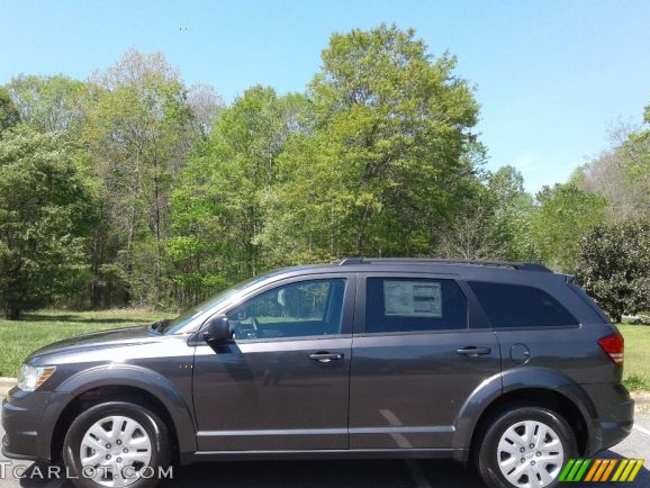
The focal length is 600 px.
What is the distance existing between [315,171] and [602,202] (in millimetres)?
26584

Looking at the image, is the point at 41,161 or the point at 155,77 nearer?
the point at 41,161

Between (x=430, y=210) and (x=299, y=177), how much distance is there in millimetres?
7732

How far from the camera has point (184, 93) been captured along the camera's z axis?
4395cm

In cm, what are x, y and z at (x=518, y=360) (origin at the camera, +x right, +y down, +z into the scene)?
(152, 91, 474)

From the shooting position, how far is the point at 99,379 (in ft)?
14.9

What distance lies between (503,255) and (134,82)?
94.3 feet

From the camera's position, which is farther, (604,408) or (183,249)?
(183,249)

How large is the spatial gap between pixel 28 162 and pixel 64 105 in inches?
1006

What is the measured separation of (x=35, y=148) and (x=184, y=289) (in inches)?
740

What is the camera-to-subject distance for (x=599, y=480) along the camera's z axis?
16.7 feet

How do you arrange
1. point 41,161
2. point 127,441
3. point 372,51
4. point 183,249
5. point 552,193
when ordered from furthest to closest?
point 552,193 > point 183,249 > point 372,51 > point 41,161 > point 127,441

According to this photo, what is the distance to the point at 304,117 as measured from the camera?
4260 cm

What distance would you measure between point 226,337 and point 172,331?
1.80ft

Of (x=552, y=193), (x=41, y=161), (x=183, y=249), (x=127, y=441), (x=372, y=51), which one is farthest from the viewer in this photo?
(x=552, y=193)

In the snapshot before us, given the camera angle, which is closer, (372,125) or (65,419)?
(65,419)

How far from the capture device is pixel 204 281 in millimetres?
42901

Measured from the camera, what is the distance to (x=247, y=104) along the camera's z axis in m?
42.4

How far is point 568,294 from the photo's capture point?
5056 millimetres

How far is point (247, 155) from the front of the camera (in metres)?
42.1

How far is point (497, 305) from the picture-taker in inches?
195

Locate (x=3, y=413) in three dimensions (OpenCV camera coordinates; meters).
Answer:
(-2.52, 1.33, 4.69)

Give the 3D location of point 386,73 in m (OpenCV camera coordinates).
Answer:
(3.45, -9.62, 33.96)
